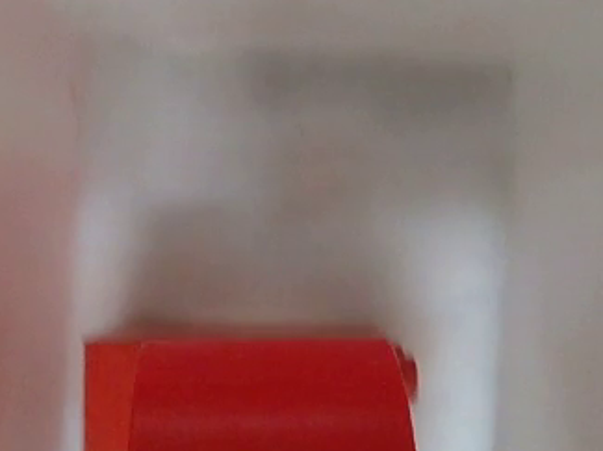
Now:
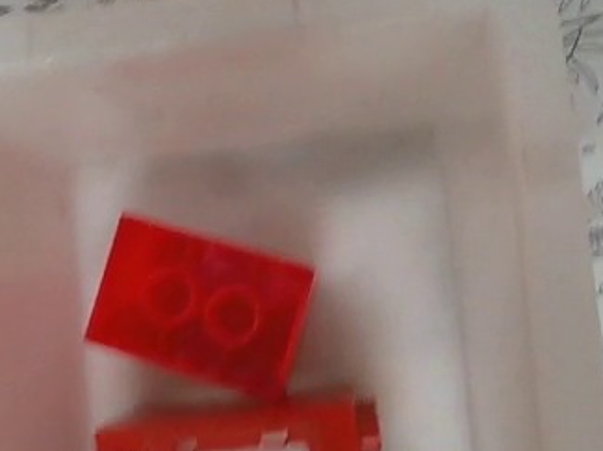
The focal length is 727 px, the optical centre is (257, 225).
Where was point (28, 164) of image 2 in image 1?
[56, 23]
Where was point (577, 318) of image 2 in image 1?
out of view
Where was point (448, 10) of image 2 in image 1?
out of view
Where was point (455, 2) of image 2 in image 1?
out of view
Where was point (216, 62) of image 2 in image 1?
out of view
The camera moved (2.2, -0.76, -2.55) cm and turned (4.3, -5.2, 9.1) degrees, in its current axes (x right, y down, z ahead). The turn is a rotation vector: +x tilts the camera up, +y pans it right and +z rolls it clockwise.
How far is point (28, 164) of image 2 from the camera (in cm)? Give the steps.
Same point in image 1: (56, 23)
Lens distortion: small
Without the rotation = (56, 23) rotated by (-4.3, 5.2, -9.1) degrees = (104, 112)
Shift in x = 104 - 28 = 76 px
Pixels from centre = 104 - 257 = -153 px
Depth = (focal length * move right - pixels from centre * move ahead) / shift = (727 * 2.2 - (-153) * (-2.55)) / 76 = (1599.4 - 390.15) / 76 = 1209.25 / 76 = 15.9 cm
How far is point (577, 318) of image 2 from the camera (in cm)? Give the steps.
Same point in image 1: out of view, so can't triangulate
Depth: about 10.6 cm
